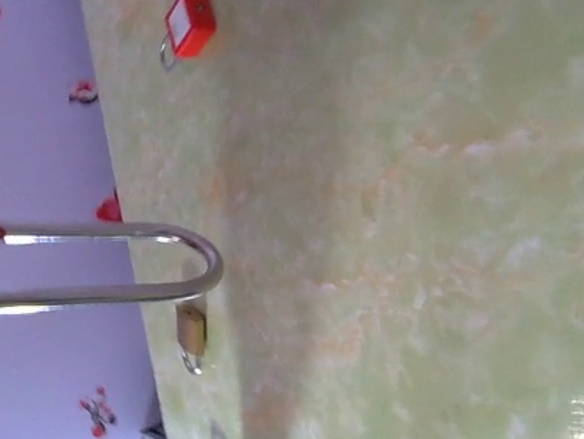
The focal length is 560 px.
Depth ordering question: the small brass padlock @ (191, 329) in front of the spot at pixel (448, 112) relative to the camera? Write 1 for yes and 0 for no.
0

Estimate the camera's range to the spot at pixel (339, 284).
38.2 centimetres.

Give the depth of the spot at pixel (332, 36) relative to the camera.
35.6 centimetres.

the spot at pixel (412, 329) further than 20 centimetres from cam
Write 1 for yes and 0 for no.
1

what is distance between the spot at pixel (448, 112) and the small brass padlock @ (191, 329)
36.3 centimetres.

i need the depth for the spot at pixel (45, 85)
78.1 centimetres.

